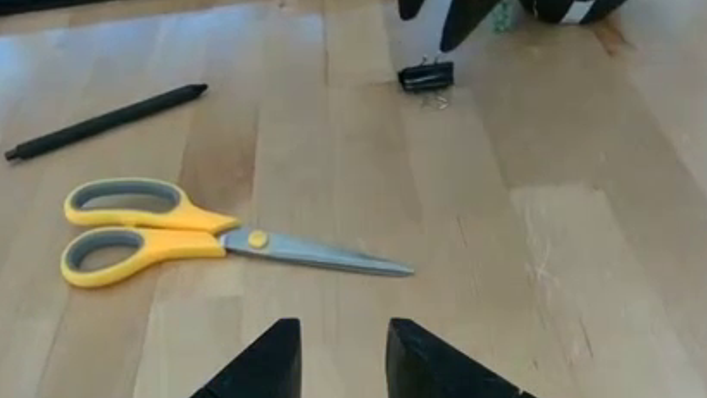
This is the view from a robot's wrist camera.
Query: Work out how far left or right the small black clip at (421, 78) is from the claw. Answer in centimeters. Reply in plain English.
Result: Close to 7.1 cm right.
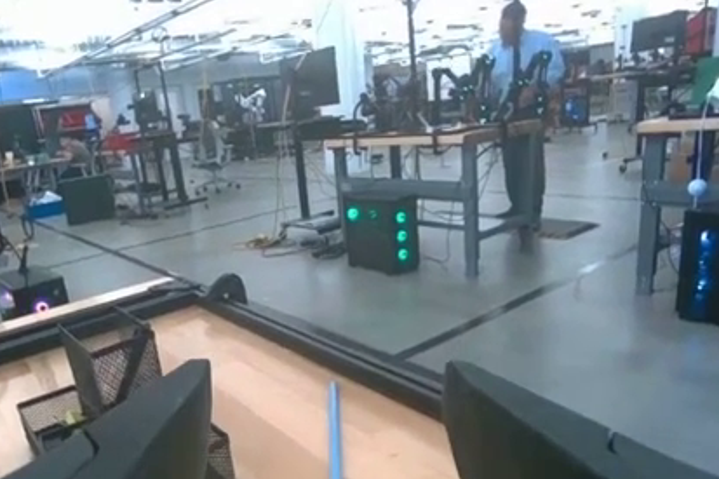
Query: Work out how far left or right the blue pencil at (336, 404) is from the claw. Answer in centimeters. Reply in plain English.
Result: Close to 3.8 cm right.
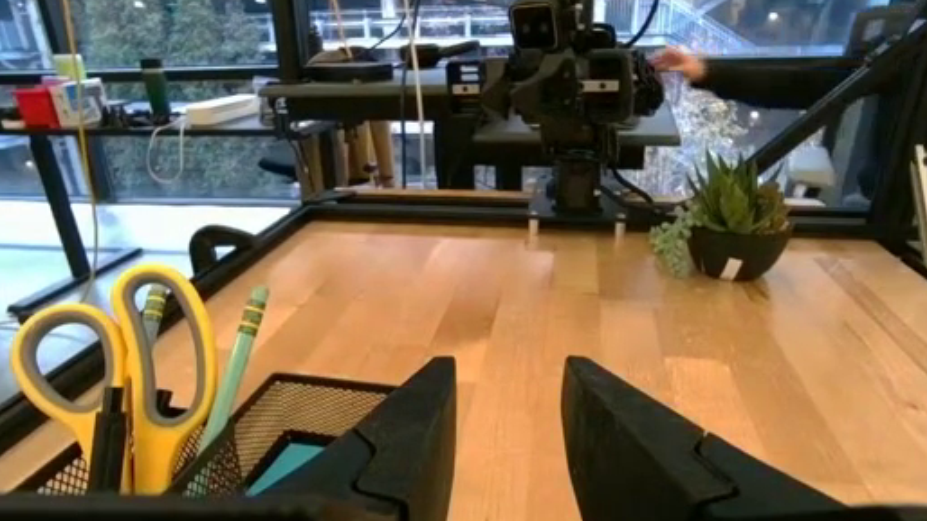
Query: Work out how far left or right the teal pencil at (258, 300) is from the claw. Answer in centimeters. Reply in plain English.
Result: Close to 9.5 cm left.
